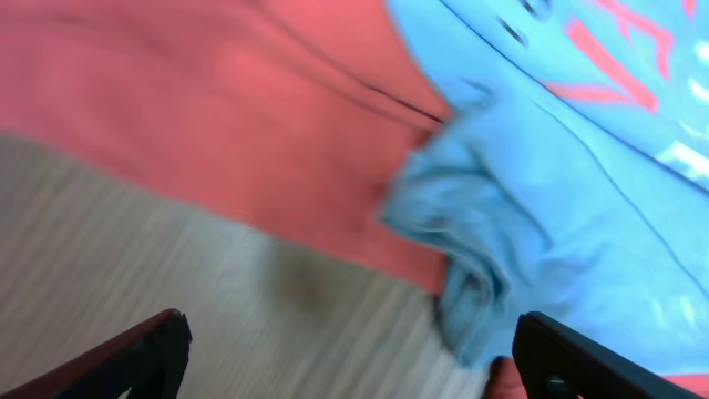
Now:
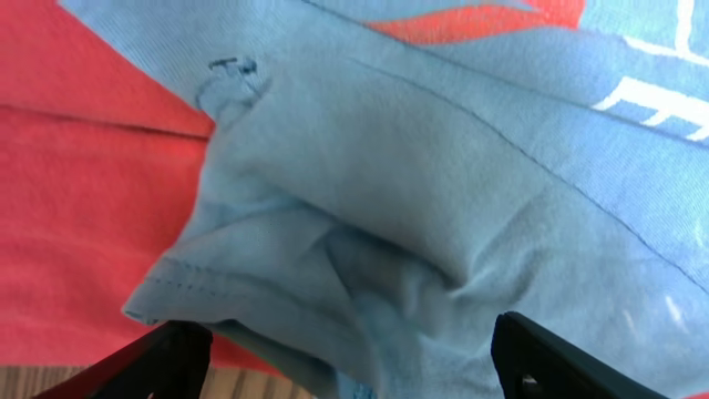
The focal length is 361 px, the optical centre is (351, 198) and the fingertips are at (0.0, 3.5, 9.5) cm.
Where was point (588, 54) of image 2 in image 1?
[658, 126]
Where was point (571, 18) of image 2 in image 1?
[650, 104]
